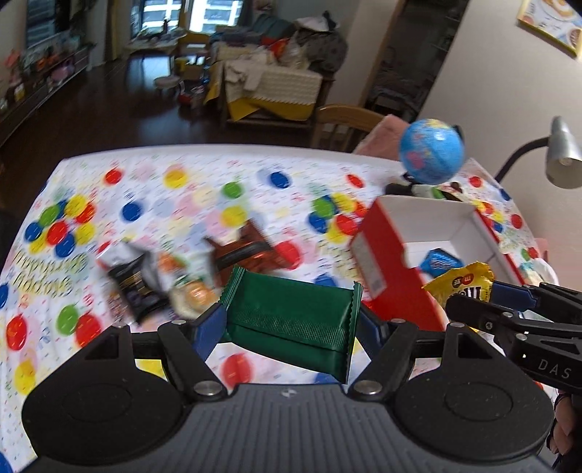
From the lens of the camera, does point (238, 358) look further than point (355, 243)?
No

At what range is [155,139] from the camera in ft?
5.797

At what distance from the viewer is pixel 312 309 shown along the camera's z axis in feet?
0.447

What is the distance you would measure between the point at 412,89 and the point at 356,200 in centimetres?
355.7

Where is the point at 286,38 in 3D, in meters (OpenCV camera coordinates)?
(-0.019, -1.926, 2.046)

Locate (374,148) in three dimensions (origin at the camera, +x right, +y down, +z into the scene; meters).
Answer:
(0.318, -0.345, 0.927)

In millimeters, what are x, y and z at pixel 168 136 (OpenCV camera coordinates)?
(-908, -805, 1821)

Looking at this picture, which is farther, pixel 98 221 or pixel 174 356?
pixel 98 221

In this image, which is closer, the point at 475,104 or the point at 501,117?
the point at 501,117

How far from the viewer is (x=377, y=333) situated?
10.7 cm

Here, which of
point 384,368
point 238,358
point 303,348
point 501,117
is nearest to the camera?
point 384,368

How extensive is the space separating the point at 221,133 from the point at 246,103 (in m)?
0.312

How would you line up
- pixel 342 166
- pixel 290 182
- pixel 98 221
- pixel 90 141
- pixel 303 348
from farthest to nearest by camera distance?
pixel 90 141, pixel 342 166, pixel 290 182, pixel 98 221, pixel 303 348

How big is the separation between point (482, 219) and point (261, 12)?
15.167ft

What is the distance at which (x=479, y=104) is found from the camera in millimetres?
801

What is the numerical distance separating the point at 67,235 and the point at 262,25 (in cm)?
393.3

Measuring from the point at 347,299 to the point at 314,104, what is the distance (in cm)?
211.4

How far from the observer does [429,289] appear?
7.41 inches

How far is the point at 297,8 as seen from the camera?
2332 mm

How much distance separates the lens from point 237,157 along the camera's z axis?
54.0 cm

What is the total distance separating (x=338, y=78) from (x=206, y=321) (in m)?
2.245

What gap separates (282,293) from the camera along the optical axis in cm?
14.7

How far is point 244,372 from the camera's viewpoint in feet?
0.927
